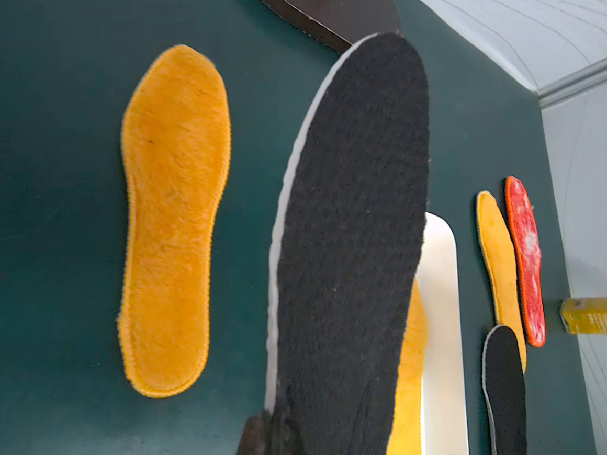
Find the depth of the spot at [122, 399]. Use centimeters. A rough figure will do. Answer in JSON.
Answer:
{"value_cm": 20}
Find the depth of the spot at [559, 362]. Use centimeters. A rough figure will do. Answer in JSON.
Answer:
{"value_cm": 57}
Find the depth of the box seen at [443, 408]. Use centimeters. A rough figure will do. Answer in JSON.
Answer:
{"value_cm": 34}
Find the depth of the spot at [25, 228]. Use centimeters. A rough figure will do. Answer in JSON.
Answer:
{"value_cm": 19}
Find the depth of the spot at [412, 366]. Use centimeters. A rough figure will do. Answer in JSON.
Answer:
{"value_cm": 34}
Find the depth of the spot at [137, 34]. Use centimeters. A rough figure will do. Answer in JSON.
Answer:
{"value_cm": 25}
